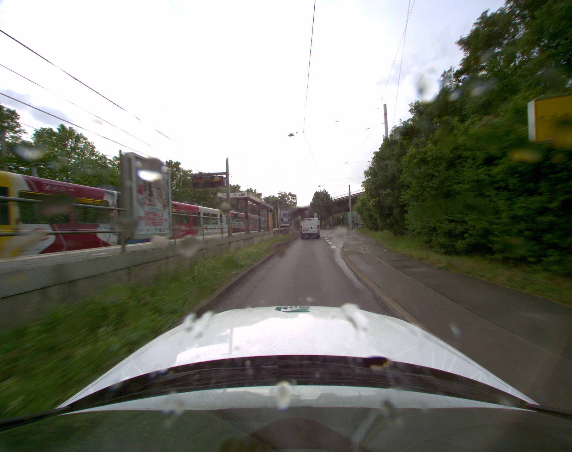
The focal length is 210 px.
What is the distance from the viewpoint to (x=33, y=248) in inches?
291

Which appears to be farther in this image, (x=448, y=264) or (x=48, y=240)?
(x=48, y=240)

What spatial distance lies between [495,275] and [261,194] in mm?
70597

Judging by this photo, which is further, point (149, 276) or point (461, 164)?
point (461, 164)

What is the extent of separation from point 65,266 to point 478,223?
8312 millimetres

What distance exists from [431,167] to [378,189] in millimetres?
6939

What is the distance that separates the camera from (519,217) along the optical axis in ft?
15.0

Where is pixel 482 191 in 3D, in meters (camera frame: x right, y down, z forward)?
(4.61, -0.79, 5.13)

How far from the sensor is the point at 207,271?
5.53 metres

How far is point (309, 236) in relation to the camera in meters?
23.2

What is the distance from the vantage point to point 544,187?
4.23 metres

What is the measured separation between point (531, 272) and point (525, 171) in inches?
80.6

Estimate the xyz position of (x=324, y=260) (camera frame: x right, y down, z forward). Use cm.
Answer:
(146, 149, 910)

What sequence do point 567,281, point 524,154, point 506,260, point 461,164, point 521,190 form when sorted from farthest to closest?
point 461,164 → point 506,260 → point 521,190 → point 524,154 → point 567,281

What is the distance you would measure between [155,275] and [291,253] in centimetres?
754

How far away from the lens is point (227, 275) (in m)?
5.82

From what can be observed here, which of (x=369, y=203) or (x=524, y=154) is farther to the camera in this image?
(x=369, y=203)

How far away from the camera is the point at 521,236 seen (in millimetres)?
4661

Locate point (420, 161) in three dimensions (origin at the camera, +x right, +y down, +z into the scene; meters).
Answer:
(4.38, -2.08, 7.20)

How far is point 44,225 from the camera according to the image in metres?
7.77

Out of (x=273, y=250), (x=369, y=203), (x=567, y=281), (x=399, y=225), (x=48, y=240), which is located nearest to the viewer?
(x=567, y=281)

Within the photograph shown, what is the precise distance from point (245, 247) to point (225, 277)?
5.16 meters

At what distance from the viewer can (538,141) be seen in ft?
9.66
